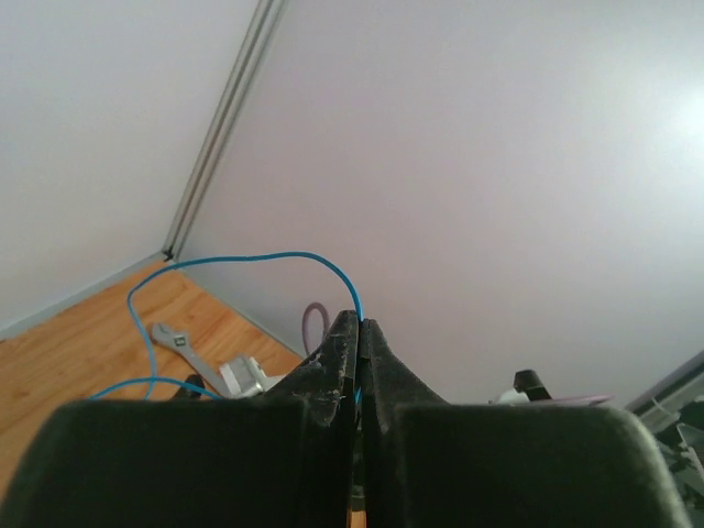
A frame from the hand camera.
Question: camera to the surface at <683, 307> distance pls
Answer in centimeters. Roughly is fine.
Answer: 77

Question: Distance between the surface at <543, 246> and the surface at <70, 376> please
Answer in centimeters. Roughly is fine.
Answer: 84

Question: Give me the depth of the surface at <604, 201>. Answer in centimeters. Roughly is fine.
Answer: 74

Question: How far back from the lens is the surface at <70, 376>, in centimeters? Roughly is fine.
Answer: 67

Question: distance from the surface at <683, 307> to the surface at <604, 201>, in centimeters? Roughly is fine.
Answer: 25

